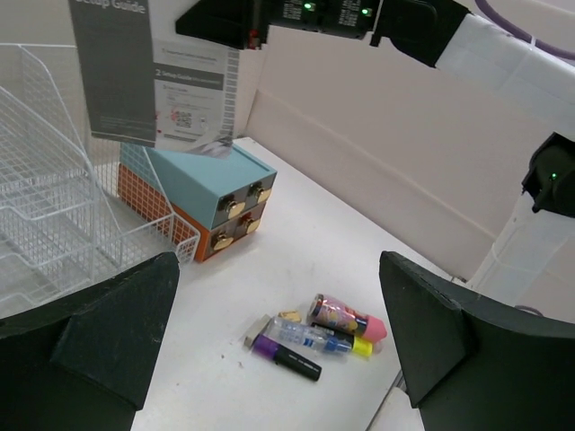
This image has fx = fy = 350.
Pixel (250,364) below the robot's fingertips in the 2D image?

Yes.

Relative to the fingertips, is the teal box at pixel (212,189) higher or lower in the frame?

The teal box at pixel (212,189) is higher in the frame.

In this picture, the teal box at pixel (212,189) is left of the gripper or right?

The answer is left.

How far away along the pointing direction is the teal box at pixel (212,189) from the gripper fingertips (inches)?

11.6 inches or so.

